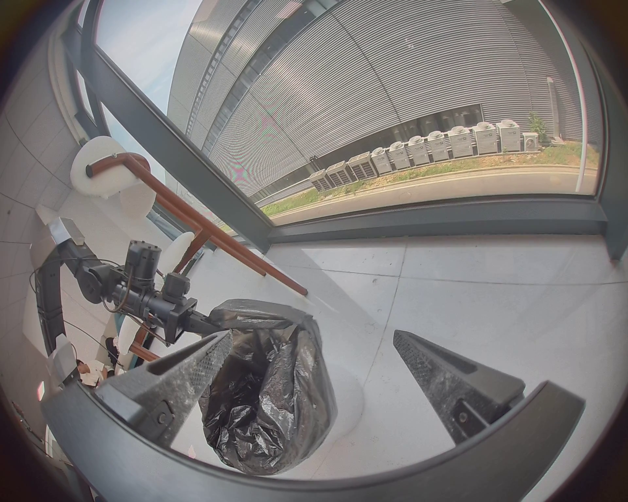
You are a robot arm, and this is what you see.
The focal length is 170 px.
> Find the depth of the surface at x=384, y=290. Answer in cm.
43.7 centimetres or so.
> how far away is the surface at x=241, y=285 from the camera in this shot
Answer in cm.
Somewhere near 96.6 centimetres.
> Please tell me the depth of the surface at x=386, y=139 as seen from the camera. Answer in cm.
Close to 36.7 centimetres.
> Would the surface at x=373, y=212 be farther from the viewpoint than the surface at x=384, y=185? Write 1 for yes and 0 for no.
1
